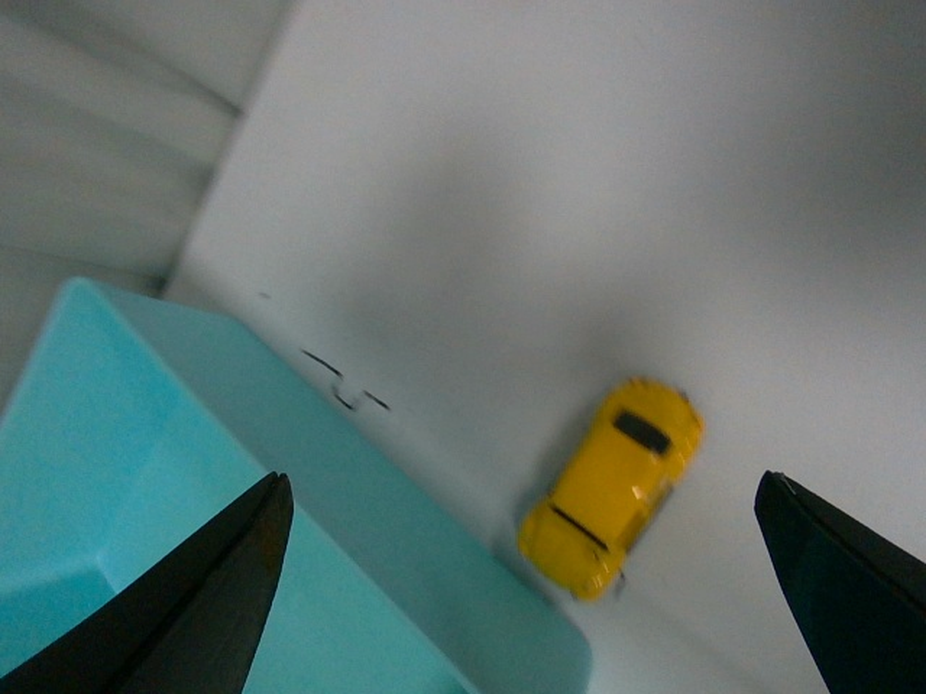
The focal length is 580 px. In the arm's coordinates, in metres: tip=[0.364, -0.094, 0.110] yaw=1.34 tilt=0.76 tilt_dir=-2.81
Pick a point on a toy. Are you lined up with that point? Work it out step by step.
Toy: pixel (615, 485)
Going straight down, the gripper lands at: (644, 441)
Offset right in the image ~ -0.011 m
Offset up in the image ~ -0.018 m
Image right, in the arm's axes = (cos(yaw), sin(yaw)) = (cos(1.34), sin(1.34)) = (0.229, 0.973)
Image up, in the arm's axes = (-sin(yaw), cos(yaw)) = (-0.973, 0.229)
Move = offset right * image right + offset up * image up = -0.011 * (0.229, 0.973) + (-0.018) * (-0.973, 0.229) = (0.015, -0.015) m
Goal = tip + move = (0.364, -0.094) + (0.015, -0.015) = (0.379, -0.109) m
Distance to move = sqrt(0.015**2 + (-0.015)**2) = 0.021 m
Lined up (within 0.02 m)? 0.021 >= 0.02, so no
